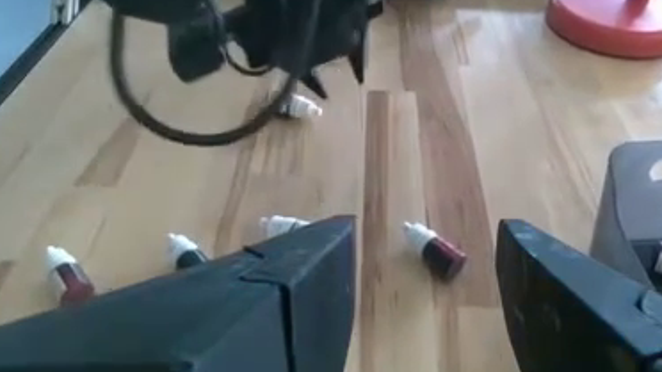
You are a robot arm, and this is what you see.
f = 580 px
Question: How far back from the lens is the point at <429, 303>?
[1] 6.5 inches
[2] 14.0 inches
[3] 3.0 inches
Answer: 2

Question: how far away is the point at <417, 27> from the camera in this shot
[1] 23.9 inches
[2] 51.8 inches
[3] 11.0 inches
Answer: 1

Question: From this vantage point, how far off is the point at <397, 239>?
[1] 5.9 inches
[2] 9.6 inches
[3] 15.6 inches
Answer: 3

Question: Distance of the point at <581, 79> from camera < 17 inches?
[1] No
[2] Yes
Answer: 1

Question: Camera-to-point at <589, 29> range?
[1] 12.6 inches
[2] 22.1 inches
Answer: 2

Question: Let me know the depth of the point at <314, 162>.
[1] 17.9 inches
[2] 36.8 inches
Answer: 1

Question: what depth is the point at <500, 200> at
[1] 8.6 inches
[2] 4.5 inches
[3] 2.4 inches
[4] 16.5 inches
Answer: 4

